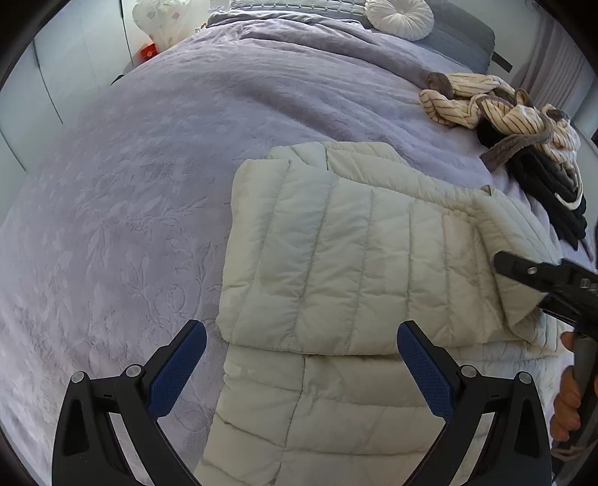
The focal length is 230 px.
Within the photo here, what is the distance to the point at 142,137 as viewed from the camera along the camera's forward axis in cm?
27.9

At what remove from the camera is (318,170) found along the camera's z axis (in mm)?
203

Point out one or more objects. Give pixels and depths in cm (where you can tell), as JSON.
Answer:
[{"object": "bed", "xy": [131, 194], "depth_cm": 22.3}, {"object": "striped garment", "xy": [497, 105]}, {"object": "jacket", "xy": [336, 269], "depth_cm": 17.7}]

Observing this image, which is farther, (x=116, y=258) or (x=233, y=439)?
(x=116, y=258)

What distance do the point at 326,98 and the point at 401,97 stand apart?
237 millimetres

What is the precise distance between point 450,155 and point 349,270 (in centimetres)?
32.5

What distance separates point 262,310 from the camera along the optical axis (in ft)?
0.539

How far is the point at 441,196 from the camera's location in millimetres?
234

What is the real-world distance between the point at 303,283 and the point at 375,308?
5.8 centimetres

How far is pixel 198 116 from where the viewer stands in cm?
30.6

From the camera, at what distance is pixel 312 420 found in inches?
5.01

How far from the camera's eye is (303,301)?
0.169m

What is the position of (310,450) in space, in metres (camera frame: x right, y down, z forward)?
(0.007, 0.132, 0.115)

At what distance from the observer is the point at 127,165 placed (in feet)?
0.812

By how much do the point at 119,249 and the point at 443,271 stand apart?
1.039 ft

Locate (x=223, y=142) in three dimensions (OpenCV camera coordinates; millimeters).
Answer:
(-101, -150, 272)

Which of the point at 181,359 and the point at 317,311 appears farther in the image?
the point at 317,311

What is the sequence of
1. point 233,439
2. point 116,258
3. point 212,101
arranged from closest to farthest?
point 233,439 → point 116,258 → point 212,101
